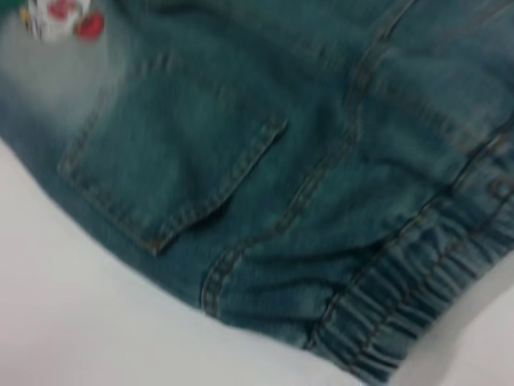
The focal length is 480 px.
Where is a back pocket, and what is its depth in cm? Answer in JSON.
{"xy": [170, 141], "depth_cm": 31.8}
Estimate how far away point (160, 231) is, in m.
0.294
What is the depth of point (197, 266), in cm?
28.0
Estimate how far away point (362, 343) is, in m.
0.243
